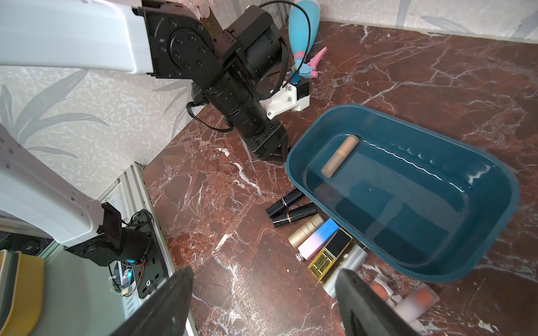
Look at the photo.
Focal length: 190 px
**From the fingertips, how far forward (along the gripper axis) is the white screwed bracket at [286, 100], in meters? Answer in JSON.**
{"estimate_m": 0.285}

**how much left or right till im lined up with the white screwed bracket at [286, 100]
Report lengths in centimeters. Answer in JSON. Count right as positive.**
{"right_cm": 3.9}

